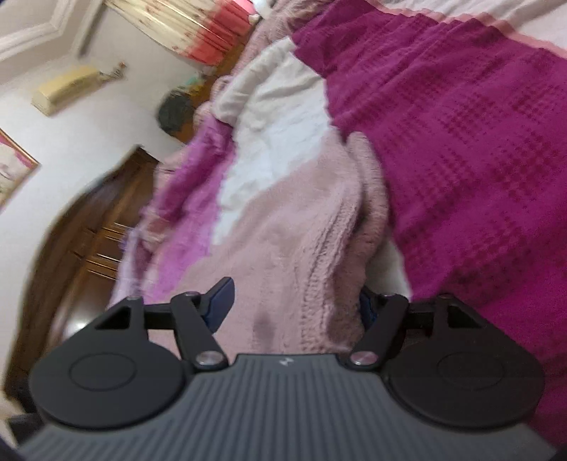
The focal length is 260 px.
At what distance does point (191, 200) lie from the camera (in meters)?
0.721

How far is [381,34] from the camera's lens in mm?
282

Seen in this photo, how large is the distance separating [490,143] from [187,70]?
2920mm

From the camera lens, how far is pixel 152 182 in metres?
1.798

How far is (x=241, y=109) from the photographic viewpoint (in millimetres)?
617

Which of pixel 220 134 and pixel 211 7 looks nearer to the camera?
pixel 220 134

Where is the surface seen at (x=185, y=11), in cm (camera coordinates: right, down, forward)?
(-95.4, -194.0, 174.4)

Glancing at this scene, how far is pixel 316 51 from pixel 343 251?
432 mm

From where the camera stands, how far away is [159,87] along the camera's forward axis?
2.396 metres

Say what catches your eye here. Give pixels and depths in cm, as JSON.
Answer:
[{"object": "dark wooden wardrobe", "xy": [89, 241], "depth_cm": 128.1}]

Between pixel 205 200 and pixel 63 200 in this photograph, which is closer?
pixel 205 200

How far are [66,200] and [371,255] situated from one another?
77.04 inches

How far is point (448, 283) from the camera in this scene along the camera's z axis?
100 mm

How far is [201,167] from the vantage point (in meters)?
0.703

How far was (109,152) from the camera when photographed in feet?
5.870

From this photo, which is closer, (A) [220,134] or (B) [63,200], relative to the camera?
(A) [220,134]

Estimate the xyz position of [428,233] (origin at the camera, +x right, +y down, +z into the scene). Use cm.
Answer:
(7.4, 0.8, 12.4)

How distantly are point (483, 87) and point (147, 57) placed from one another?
10.202 feet
